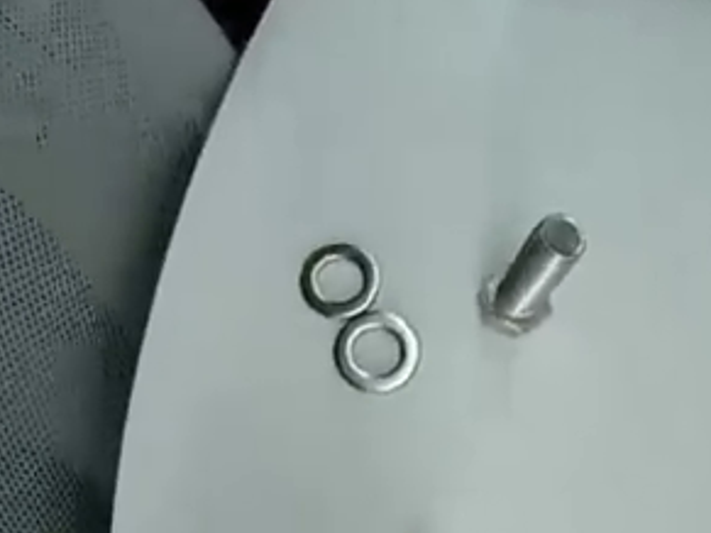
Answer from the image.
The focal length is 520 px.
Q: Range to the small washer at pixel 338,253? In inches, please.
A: 9.3 inches.
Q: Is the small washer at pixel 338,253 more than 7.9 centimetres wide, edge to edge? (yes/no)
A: No.
